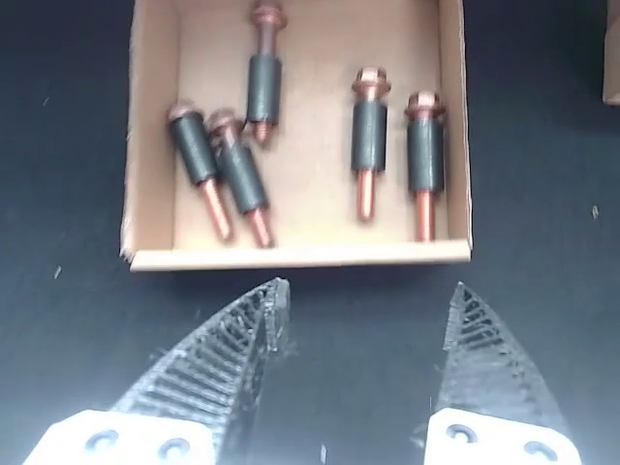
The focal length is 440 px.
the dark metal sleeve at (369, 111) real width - 2 cm
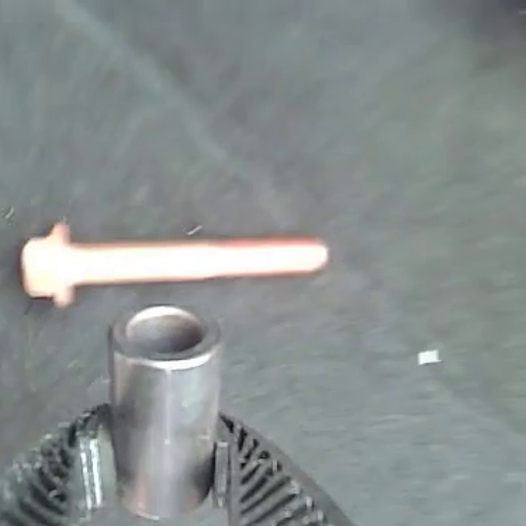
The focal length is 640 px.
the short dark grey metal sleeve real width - 2 cm
